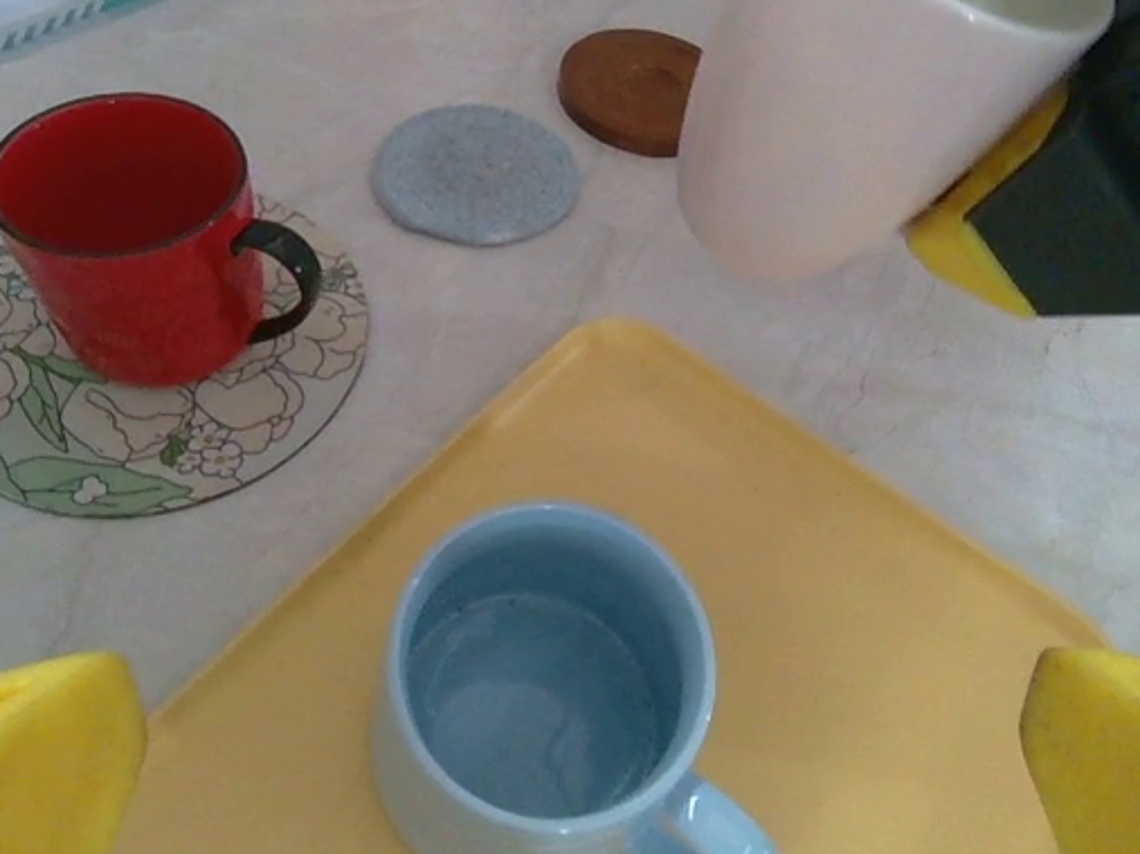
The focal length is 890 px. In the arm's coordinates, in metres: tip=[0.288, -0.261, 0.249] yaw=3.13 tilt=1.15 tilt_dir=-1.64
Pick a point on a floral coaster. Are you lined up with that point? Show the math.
Floral coaster: pixel (28, 434)
Going straight down, the gripper lands: below the picture
Error right in the picture ≈ -0.188 m
Error up in the picture ≈ 0.168 m
Picture right, in the arm's axes = (cos(yaw), sin(yaw)) = (cos(3.13), sin(3.13)) = (-1.000, 0.012)
Picture up, in the arm's axes = (-sin(yaw), cos(yaw)) = (-0.012, -1.000)
Move = error right × picture right + error up × picture up = -0.188 × (-1.000, 0.012) + 0.168 × (-0.012, -1.000) = (0.186, -0.170) m
Target = tip + move = (0.288, -0.261) + (0.186, -0.170) = (0.474, -0.431) m
Distance to move = √(0.186² + (-0.170)²) = 0.252 m
Lined up (within 0.02 m)? 0.252 ≥ 0.02, so no
